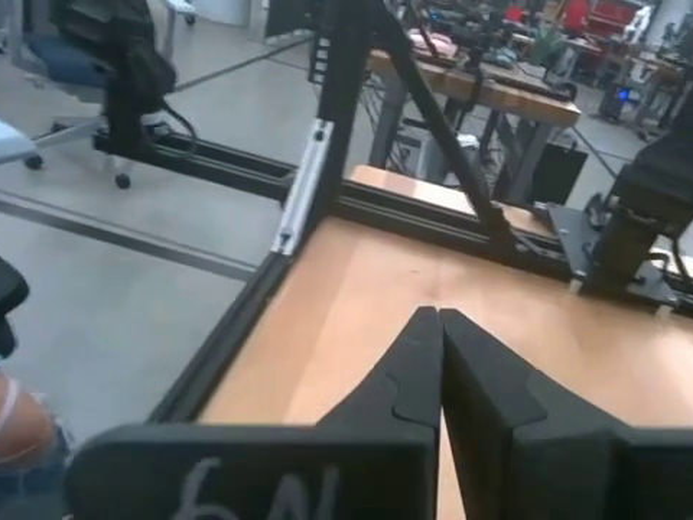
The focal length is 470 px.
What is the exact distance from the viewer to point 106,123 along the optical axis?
569mm

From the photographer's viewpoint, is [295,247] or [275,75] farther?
[275,75]

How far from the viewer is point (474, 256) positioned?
53.9 cm

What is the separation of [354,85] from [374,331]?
256 mm

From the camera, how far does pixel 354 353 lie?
371 millimetres

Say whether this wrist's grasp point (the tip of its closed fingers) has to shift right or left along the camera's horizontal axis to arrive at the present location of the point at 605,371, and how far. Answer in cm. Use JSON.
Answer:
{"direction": "right", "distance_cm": 21.6}

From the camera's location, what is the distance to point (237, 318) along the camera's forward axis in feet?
1.239

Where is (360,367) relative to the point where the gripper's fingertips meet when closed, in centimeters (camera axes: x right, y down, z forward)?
(-0.8, 6.4, 25.0)

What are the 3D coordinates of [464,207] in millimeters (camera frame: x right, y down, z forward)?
(160, -71, 624)

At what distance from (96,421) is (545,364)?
1.165m

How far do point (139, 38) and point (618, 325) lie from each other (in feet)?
1.971

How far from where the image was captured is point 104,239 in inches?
71.95

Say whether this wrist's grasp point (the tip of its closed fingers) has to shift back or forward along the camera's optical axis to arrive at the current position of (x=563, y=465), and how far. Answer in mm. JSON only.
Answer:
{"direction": "back", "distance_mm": 63}

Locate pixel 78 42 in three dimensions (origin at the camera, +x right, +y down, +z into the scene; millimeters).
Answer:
(-283, -231, 518)

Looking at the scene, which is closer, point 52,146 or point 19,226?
point 19,226

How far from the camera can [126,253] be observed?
177.4cm

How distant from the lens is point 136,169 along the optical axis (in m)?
2.330

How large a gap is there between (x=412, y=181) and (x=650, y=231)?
1.045ft

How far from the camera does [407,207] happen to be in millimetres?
574

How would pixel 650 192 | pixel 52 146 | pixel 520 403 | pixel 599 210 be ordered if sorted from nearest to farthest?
pixel 520 403, pixel 650 192, pixel 599 210, pixel 52 146

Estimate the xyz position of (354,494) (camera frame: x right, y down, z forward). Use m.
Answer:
(0.001, 0.018, 0.036)

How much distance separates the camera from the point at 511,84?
166.8 cm

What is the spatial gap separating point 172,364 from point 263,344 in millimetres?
1129

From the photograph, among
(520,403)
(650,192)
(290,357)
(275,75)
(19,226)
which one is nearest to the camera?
(520,403)

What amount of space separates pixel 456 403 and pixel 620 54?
5502 mm

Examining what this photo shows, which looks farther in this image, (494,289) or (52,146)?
(52,146)

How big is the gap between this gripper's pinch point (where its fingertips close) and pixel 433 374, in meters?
0.037
